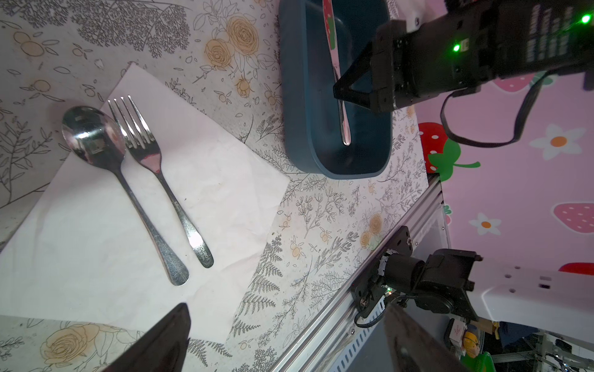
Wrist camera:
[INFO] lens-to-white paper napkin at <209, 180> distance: 22.4 cm
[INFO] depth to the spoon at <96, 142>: 16.2 cm
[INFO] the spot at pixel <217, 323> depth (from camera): 23.5 cm
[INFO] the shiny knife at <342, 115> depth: 30.0 cm
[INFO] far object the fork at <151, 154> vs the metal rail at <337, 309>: The metal rail
